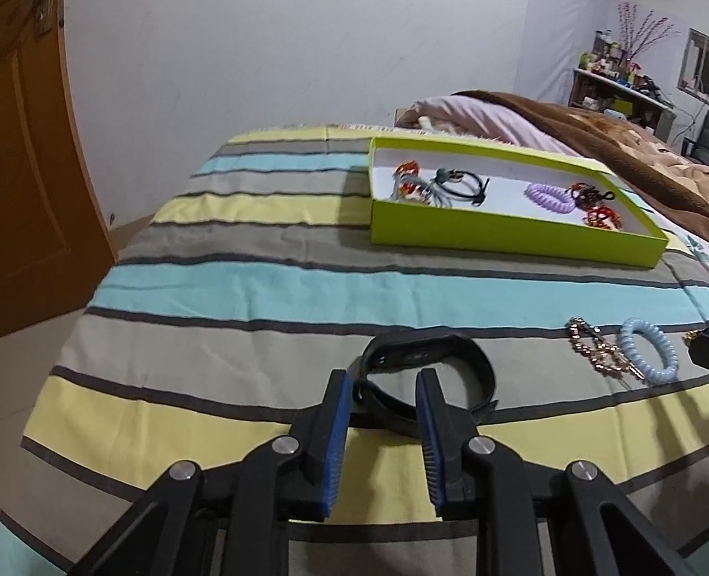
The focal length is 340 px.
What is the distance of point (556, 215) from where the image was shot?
0.283 metres

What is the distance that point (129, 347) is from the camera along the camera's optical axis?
16.4 cm

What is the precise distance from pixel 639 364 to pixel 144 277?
32.6 cm

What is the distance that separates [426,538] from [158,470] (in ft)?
0.373

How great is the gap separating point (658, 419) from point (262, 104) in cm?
130.7

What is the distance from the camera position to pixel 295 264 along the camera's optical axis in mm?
218

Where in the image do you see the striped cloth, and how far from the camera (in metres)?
(275, 287), 0.202 metres

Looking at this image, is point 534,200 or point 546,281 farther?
point 534,200

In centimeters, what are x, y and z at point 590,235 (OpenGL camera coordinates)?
(17.9, 4.1, -21.5)

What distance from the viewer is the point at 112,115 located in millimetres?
818

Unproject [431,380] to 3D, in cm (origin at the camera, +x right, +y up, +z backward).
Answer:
(2.5, -3.1, -10.9)

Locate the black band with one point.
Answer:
[477, 360]

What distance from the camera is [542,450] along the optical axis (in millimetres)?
127

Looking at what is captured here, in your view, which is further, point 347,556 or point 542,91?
point 542,91

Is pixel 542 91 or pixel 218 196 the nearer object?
pixel 218 196

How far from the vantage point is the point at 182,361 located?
160mm

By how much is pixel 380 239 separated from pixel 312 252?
0.155 feet

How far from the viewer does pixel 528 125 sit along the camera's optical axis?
563 mm

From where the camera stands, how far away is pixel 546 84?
1.625 metres
